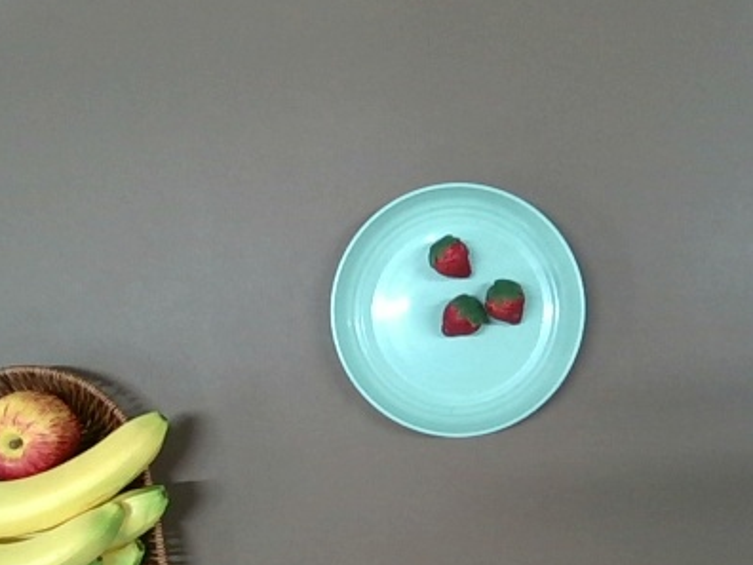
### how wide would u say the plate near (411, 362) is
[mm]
201

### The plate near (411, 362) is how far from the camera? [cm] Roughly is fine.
60

